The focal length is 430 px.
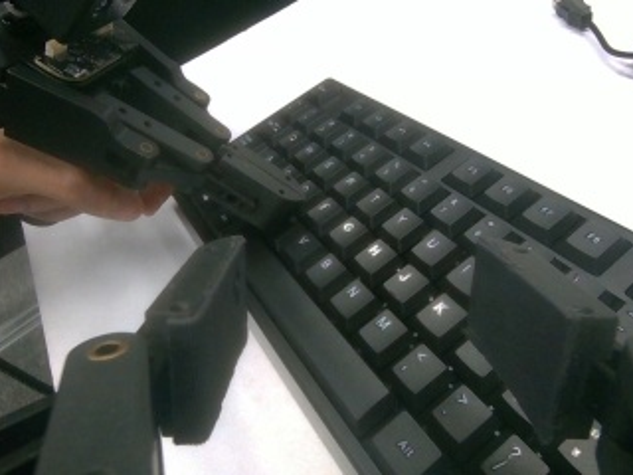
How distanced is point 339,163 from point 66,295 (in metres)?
0.17

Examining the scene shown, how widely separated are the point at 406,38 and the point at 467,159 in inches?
6.97

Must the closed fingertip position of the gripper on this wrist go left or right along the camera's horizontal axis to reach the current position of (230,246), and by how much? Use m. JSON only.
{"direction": "left", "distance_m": 0.029}

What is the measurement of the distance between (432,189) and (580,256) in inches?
2.54

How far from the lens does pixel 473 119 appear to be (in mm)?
249

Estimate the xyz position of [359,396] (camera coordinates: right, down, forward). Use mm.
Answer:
(14, 53, 143)

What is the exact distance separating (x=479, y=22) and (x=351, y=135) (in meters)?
0.17

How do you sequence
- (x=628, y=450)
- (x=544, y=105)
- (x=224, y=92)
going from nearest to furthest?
1. (x=628, y=450)
2. (x=544, y=105)
3. (x=224, y=92)

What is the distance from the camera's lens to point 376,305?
165 millimetres

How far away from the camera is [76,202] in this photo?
187 millimetres

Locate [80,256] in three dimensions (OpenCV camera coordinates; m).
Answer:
(-0.146, 0.012, 0.265)

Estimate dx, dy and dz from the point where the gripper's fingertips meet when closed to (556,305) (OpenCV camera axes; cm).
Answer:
(3.0, 0.5, -4.2)

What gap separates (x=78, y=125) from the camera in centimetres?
16.0

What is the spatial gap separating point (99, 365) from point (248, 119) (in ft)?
0.91

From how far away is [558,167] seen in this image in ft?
0.68

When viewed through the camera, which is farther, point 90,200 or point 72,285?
point 72,285

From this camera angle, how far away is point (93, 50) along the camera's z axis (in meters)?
0.18

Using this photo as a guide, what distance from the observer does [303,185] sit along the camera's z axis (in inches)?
8.62

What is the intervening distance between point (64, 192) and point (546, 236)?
197 mm

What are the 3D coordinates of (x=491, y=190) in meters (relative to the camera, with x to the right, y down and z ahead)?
(0.073, -0.020, 0.180)

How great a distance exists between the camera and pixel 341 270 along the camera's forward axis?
178 millimetres

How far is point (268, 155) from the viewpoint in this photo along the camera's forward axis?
0.806 feet

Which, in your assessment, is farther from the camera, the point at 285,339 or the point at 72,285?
the point at 72,285

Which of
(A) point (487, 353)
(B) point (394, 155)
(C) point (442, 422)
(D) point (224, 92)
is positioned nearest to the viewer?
(A) point (487, 353)

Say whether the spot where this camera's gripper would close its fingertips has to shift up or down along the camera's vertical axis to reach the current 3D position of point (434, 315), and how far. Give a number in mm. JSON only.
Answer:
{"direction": "down", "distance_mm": 21}

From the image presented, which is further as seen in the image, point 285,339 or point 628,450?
point 285,339

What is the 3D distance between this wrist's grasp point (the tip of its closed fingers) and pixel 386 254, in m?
0.07
